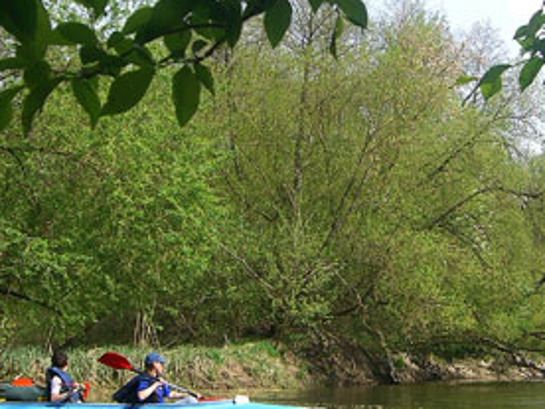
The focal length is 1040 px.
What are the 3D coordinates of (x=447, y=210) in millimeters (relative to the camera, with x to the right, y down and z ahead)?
(4343, 152, 25651)

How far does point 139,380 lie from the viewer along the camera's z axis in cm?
1490

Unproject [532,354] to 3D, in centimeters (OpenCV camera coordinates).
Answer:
(752, 436, 2988)

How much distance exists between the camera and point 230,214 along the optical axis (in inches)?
910

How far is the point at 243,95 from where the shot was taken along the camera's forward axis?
24.8 metres

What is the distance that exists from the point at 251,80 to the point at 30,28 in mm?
23373

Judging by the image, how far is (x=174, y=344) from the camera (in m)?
23.5

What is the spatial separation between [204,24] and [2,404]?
1334 centimetres

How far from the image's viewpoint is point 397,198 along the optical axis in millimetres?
24530

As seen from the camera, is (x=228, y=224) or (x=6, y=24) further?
(x=228, y=224)

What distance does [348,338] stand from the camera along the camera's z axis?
25.5 metres

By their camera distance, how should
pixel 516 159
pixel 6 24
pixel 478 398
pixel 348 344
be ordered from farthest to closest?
1. pixel 516 159
2. pixel 348 344
3. pixel 478 398
4. pixel 6 24

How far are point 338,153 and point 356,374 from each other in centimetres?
554

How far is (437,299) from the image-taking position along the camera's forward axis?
2418cm

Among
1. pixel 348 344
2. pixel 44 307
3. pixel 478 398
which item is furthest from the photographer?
pixel 348 344

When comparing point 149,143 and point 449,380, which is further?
point 449,380

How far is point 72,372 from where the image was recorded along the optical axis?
19198 millimetres

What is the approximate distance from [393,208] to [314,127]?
2701mm

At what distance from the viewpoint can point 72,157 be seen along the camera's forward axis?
49.7 feet

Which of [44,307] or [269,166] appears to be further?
[269,166]

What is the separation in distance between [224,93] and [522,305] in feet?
31.5

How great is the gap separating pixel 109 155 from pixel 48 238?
1.57 meters

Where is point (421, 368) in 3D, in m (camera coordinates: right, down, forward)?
(4.01, 4.40, 27.97)
